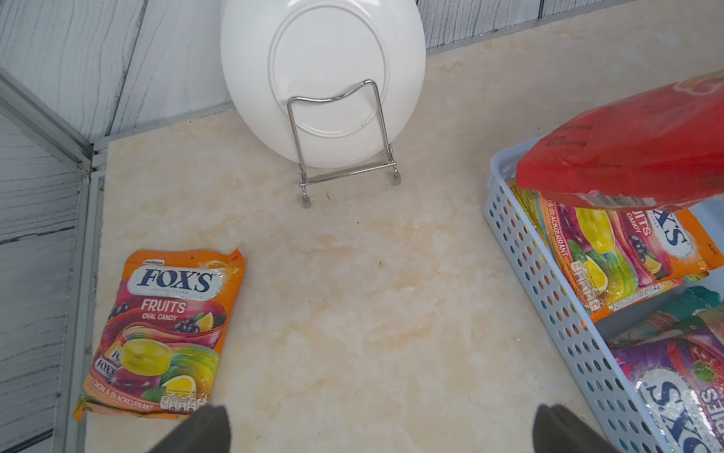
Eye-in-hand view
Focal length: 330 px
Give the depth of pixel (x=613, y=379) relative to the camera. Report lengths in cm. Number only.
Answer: 24.4
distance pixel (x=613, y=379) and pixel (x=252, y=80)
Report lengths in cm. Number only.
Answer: 37.6
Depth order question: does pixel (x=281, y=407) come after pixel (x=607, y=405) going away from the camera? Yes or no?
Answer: Yes
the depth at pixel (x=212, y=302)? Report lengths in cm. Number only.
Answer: 34.1
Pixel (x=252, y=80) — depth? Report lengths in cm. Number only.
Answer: 30.8
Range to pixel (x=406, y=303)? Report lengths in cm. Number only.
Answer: 34.5
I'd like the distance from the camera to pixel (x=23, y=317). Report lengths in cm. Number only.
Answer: 36.6
